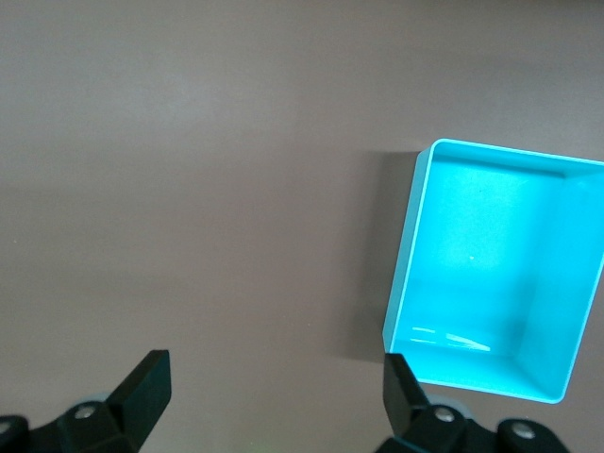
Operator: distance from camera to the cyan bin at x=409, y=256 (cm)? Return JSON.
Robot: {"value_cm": 43.9}
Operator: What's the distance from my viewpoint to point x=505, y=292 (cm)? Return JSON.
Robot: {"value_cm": 56.0}
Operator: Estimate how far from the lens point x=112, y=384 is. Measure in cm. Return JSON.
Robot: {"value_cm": 62.7}
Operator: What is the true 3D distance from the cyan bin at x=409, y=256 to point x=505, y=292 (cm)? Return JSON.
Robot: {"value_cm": 23.0}
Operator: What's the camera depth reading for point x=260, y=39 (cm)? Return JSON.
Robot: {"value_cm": 52.3}
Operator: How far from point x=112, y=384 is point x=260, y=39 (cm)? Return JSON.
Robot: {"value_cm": 61.6}
